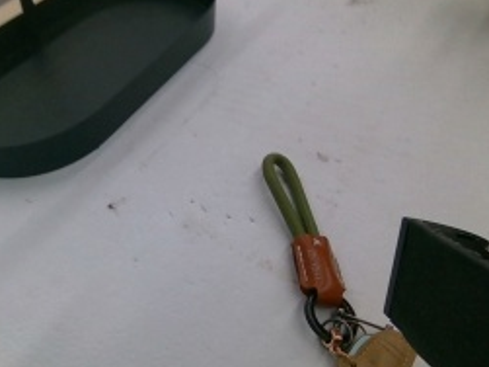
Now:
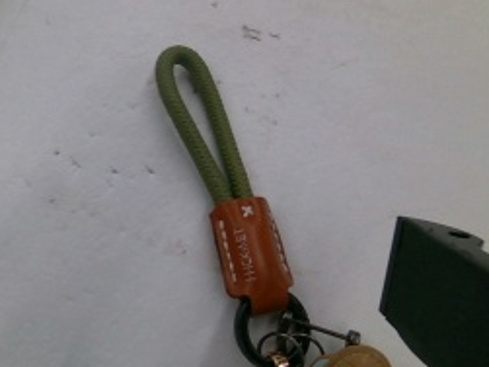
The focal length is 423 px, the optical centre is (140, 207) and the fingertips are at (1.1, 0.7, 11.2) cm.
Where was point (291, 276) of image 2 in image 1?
[344, 286]
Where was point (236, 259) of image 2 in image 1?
[308, 267]
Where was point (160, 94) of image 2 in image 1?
[264, 175]
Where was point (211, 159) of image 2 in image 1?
[293, 211]
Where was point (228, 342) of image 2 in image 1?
[299, 325]
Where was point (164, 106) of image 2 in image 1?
[266, 182]
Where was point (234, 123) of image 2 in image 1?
[309, 200]
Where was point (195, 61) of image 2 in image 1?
[286, 163]
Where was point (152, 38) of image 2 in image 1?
[259, 151]
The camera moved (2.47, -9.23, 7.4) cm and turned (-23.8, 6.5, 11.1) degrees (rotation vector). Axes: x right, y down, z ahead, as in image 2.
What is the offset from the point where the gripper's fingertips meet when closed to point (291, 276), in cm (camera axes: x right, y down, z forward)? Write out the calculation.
Same point in image 1: (344, 286)
Lens distortion: small
With the camera's turn undone = (344, 286) rotated by (23.8, -6.5, -11.1) degrees = (286, 73)
Disparity in y = 73 - 276 = -203 px
Pixels from centre = 73 - 207 = -134 px
Depth = (focal length * move down - pixels from centre * move ahead) / disparity = (423 * (-9.23) - (-134) * 7.4) / (-203) = (-3904.29 - (-991.6)) / (-203) = -2912.69 / (-203) = 14.3 cm
Right of the camera = (x - centre x) * depth / focal length = (291 - 140) * 14.3 / 423 = 5.1 cm
Down from the camera = (y - centre y) * depth / focal length = (276 - 207) * 14.3 / 423 = 2.3 cm
Offset = (right, down, depth) - fingertips = (5.1, 2.3, 14.3) - (1.1, 0.7, 11.2) = (4.0, 1.6, 3.1) cm
Between the fingers? no
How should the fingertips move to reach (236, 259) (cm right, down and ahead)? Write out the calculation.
Same point in image 1: (308, 267)
Lens distortion: small
With the camera's turn undone = (308, 267) rotated by (23.8, -6.5, -11.1) degrees = (251, 60)
Disparity in y = 60 - 259 = -199 px
Pixels from centre = 60 - 207 = -147 px
Depth = (focal length * move down - pixels from centre * move ahead) / disparity = (423 * (-9.23) - (-147) * 7.4) / (-199) = (-3904.29 - (-1087.8)) / (-199) = -2816.49 / (-199) = 14.2 cm
Right of the camera = (x - centre x) * depth / focal length = (236 - 140) * 14.2 / 423 = 3.2 cm
Down from the camera = (y - centre y) * depth / focal length = (259 - 207) * 14.2 / 423 = 1.7 cm
Offset = (right, down, depth) - fingertips = (3.2, 1.7, 14.2) - (1.1, 0.7, 11.2) = (2.1, 1.0, 3.0) cm
Between the fingers? no
